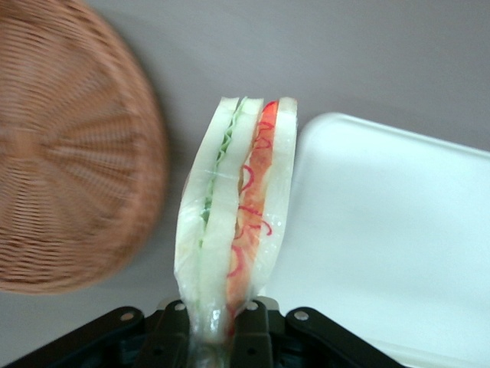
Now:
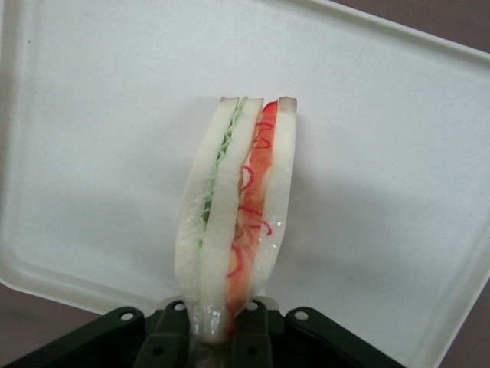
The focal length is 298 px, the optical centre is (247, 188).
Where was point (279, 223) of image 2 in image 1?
moved
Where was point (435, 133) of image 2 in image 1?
out of view
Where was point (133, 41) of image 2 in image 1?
[369, 177]
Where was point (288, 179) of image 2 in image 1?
moved
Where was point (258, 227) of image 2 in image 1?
moved
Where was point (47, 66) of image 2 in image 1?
[307, 194]
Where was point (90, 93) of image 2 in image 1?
[334, 209]
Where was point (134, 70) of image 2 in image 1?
[367, 194]
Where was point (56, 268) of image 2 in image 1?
hidden
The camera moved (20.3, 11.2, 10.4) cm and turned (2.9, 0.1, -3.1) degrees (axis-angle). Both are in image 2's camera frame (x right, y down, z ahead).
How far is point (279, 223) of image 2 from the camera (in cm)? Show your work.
Match in image 1: it moved, so can't triangulate
Depth by eye ≈ 13.2 cm
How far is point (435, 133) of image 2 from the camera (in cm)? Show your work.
Match in image 1: out of view, so can't triangulate
Depth by eye ≈ 20.8 cm
